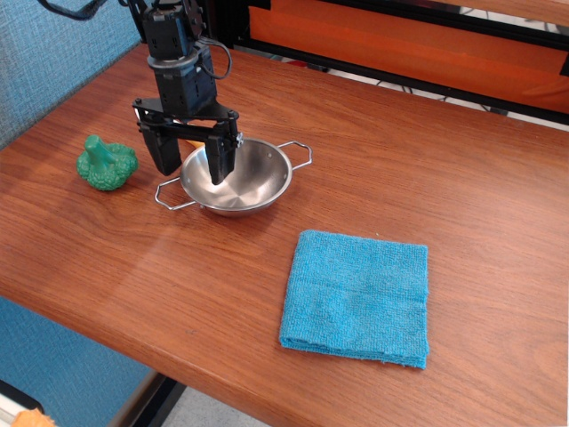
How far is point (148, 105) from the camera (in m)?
0.46
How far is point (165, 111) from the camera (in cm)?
45.0
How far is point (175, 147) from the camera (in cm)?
50.2
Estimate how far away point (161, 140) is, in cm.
47.9
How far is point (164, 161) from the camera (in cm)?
48.9
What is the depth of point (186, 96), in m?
0.43
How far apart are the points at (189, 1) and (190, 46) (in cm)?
3.9
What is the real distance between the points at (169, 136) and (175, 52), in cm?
8.5
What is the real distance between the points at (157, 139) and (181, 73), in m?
0.08
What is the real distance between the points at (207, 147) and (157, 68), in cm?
7.5
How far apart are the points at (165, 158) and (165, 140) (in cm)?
1.7
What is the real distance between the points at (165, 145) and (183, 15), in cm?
12.2
